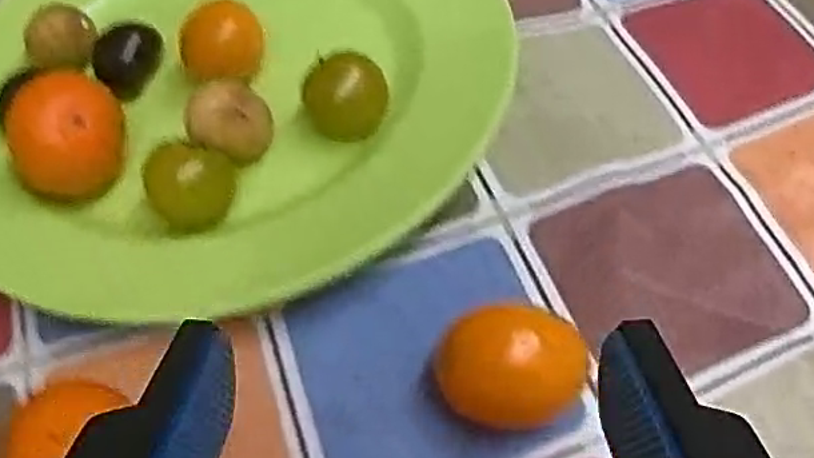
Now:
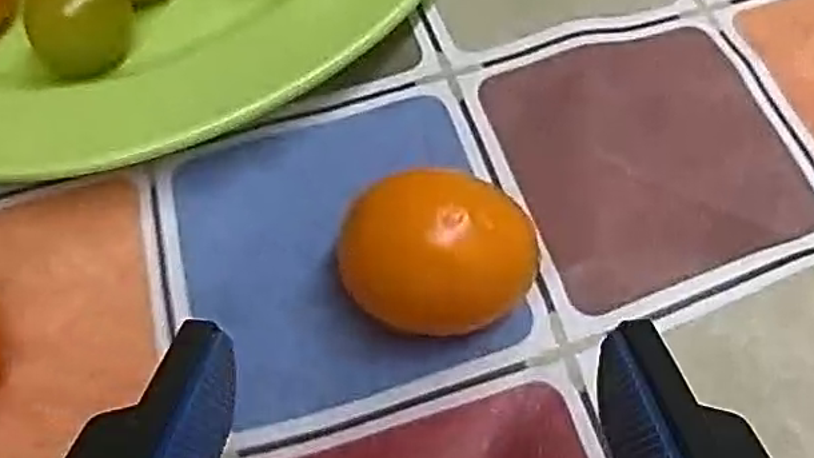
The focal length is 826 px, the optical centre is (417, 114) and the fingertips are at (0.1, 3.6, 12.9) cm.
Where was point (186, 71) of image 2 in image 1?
[286, 225]
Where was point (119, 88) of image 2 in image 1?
[230, 241]
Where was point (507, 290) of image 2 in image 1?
[567, 391]
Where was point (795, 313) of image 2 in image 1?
[789, 392]
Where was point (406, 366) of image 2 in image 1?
[491, 454]
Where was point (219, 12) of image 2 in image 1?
[307, 171]
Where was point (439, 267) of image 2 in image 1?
[514, 378]
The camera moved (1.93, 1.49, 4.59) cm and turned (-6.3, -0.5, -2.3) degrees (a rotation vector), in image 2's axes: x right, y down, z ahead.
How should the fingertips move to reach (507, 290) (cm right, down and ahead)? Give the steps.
Match in image 1: (567, 391)
Lens distortion: too large to triangulate
Estimated depth: about 14.8 cm
Right of the camera = (x - centre x) * depth / focal length = (507 - 417) * 14.8 / 826 = 1.6 cm
Down from the camera = (y - centre y) * depth / focal length = (290 - 114) * 14.8 / 826 = 3.2 cm
Offset = (right, down, depth) - fingertips = (1.6, 3.2, 14.8) - (0.1, 3.6, 12.9) = (1.5, -0.4, 1.9) cm
Between the fingers? no
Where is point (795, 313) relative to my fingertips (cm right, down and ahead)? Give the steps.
Match in image 1: (789, 392)
Lens distortion: too large to triangulate
Estimated depth: about 15.8 cm
Right of the camera: about 8.0 cm
Down from the camera: about 4.2 cm
Offset = (right, down, depth) - fingertips = (8.0, 4.2, 15.8) - (0.1, 3.6, 12.9) = (7.9, 0.6, 2.9) cm
Between the fingers? no
